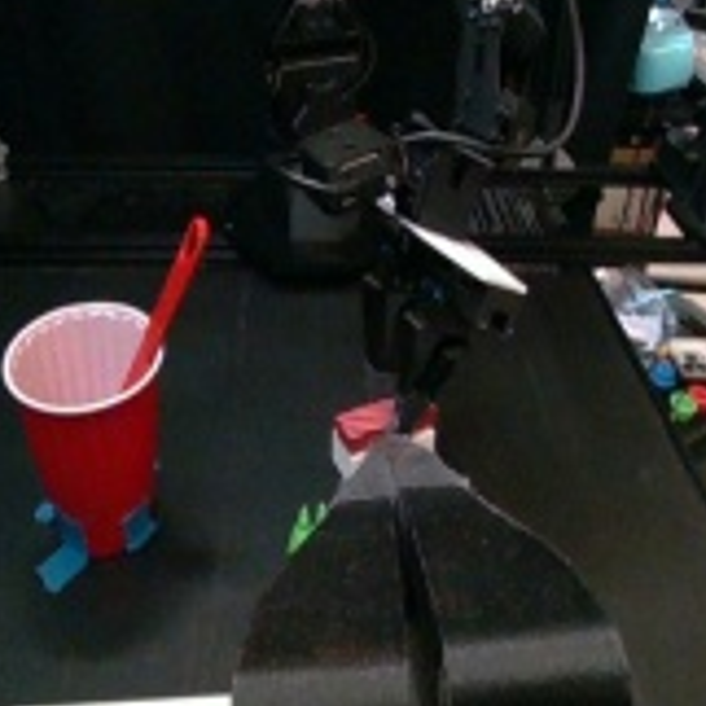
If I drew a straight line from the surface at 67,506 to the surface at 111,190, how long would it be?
Approximately 44.4 cm
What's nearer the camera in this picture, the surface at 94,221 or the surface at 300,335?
The surface at 300,335
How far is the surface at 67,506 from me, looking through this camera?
Approximately 44.5 cm
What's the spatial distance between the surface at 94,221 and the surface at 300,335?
Approximately 28.0 cm
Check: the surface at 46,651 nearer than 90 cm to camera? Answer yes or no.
Yes
